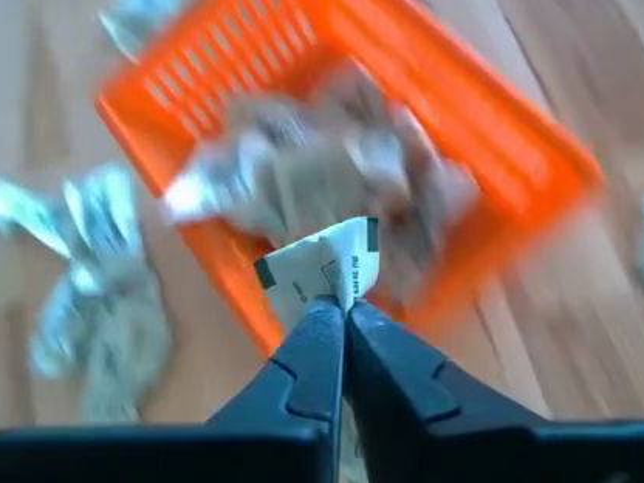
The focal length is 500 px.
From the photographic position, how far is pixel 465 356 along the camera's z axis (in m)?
0.20

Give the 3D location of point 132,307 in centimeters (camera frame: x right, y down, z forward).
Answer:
(-8.4, 2.9, 22.1)

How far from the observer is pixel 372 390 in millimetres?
82

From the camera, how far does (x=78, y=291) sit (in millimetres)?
229

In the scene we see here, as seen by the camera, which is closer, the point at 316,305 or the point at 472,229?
the point at 316,305

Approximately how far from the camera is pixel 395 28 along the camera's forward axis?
18.7 centimetres

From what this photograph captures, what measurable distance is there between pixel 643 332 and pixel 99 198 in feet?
0.80

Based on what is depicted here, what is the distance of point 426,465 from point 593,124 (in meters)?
0.19

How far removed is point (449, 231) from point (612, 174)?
0.07 meters

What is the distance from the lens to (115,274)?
0.23m

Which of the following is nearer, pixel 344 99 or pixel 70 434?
pixel 70 434

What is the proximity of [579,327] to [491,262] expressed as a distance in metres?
0.07

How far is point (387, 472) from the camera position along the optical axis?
0.08 meters

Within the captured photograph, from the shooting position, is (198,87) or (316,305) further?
(198,87)

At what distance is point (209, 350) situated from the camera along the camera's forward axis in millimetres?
221

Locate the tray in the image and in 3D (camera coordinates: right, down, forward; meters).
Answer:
[513, 158], at (0.066, -0.029, 0.177)

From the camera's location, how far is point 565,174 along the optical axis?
156mm

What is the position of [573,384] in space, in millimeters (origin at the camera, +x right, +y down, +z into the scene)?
(92, 52, 189)
